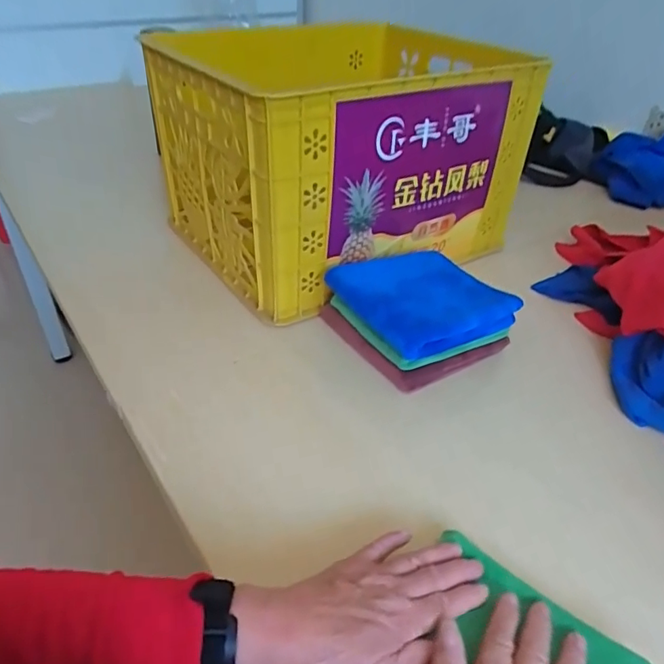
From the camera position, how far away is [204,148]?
0.70 m

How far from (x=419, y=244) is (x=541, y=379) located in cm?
27.2

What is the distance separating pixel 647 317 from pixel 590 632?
38.5 cm

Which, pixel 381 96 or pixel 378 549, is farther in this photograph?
pixel 381 96

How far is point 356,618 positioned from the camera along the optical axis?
345 millimetres

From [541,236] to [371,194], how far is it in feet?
1.93

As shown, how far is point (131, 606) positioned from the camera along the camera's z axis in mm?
336

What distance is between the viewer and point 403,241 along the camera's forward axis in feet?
2.52

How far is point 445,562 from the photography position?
0.41 metres

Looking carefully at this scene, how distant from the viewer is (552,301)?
0.80m

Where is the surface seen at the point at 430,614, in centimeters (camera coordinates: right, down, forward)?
(6.8, 19.5, 36.5)

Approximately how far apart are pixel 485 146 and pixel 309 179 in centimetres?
31.9

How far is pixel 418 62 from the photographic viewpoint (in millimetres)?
1027

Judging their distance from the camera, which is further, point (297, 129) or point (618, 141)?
point (618, 141)

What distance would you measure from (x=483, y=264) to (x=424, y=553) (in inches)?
24.90

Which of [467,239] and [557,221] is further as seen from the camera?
[557,221]

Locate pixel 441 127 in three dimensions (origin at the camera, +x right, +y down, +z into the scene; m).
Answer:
(0.147, -0.275, 0.711)

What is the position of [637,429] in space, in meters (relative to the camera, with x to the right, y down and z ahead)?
(0.342, 0.110, 0.595)

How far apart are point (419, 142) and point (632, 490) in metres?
0.48

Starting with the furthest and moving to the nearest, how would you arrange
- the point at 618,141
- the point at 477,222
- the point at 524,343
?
the point at 618,141 → the point at 477,222 → the point at 524,343

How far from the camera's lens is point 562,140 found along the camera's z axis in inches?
57.68

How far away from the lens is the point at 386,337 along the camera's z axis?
0.58 metres

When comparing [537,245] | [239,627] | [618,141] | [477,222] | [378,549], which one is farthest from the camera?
[618,141]
